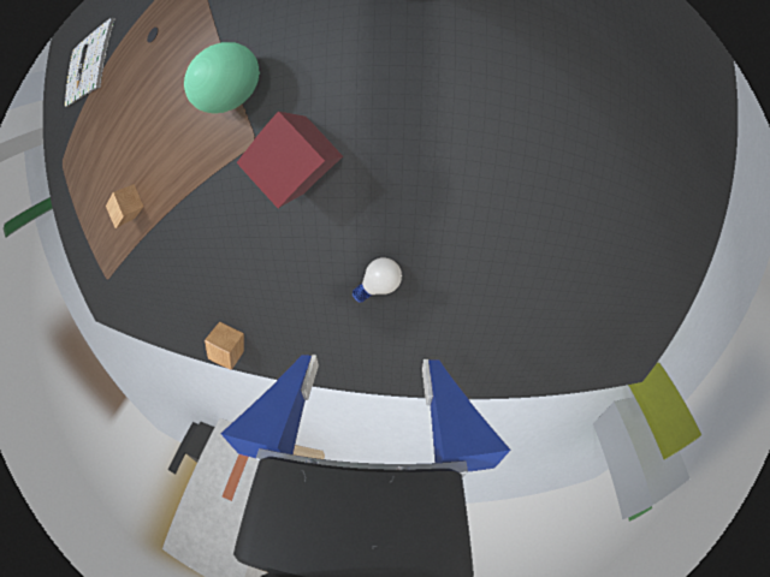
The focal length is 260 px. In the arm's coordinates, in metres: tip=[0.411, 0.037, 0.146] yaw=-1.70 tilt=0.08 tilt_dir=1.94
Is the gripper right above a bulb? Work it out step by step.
Bulb: pixel (378, 279)
Spot straight below the gripper: (387, 267)
Gap right in the picture ≈ -0.008 m
Gap up in the picture ≈ -0.009 m
Picture right, in the arm's axes = (cos(yaw), sin(yaw)) = (cos(-1.70), sin(-1.70)) = (-0.129, -0.992)
Picture up, in the arm's axes = (-sin(yaw), cos(yaw)) = (0.992, -0.129)
Move = gap right × picture right + gap up × picture up = -0.008 × (-0.129, -0.992) + (-0.009) × (0.992, -0.129) = (-0.008, 0.009) m
Target = tip + move = (0.411, 0.037) + (-0.008, 0.009) = (0.403, 0.046) m
Length of the move = √((-0.008)² + 0.009²) = 0.012 m
Lined up (within 0.02 m)? 0.012 < 0.02, so yes
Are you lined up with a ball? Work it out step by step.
Ball: pixel (221, 77)
Spot straight below the gripper: (387, 267)
Gap right in the picture ≈ -0.129 m
Gap up in the picture ≈ 0.186 m
Picture right, in the arm's axes = (cos(yaw), sin(yaw)) = (cos(-1.70), sin(-1.70)) = (-0.129, -0.992)
Picture up, in the arm's axes = (-sin(yaw), cos(yaw)) = (0.992, -0.129)
Move = gap right × picture right + gap up × picture up = -0.129 × (-0.129, -0.992) + 0.186 × (0.992, -0.129) = (0.201, 0.104) m
Target = tip + move = (0.411, 0.037) + (0.201, 0.104) = (0.612, 0.141) m
Length of the move = √(0.201² + 0.104²) = 0.226 m
Lined up (within 0.02 m)? 0.226 ≥ 0.02, so no
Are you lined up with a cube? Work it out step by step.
Cube: pixel (124, 206)
Spot straight below the gripper: (387, 267)
Gap right in the picture ≈ -0.371 m
Gap up in the picture ≈ 0.093 m
Picture right, in the arm's axes = (cos(yaw), sin(yaw)) = (cos(-1.70), sin(-1.70)) = (-0.129, -0.992)
Picture up, in the arm's axes = (-sin(yaw), cos(yaw)) = (0.992, -0.129)
Move = gap right × picture right + gap up × picture up = -0.371 × (-0.129, -0.992) + 0.093 × (0.992, -0.129) = (0.140, 0.356) m
Target = tip + move = (0.411, 0.037) + (0.140, 0.356) = (0.551, 0.393) m
Length of the move = √(0.140² + 0.356²) = 0.383 m
Lined up (within 0.02 m)? 0.383 ≥ 0.02, so no
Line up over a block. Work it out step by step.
Block: pixel (288, 158)
Spot straight below the gripper: (387, 267)
Gap right in the picture ≈ -0.074 m
Gap up in the picture ≈ 0.106 m
Picture right, in the arm's axes = (cos(yaw), sin(yaw)) = (cos(-1.70), sin(-1.70)) = (-0.129, -0.992)
Picture up, in the arm's axes = (-sin(yaw), cos(yaw)) = (0.992, -0.129)
Move = gap right × picture right + gap up × picture up = -0.074 × (-0.129, -0.992) + 0.106 × (0.992, -0.129) = (0.115, 0.060) m
Target = tip + move = (0.411, 0.037) + (0.115, 0.060) = (0.526, 0.097) m
Length of the move = √(0.115² + 0.060²) = 0.130 m
Lined up before moving (within 0.02 m)? 0.130 ≥ 0.02, so no
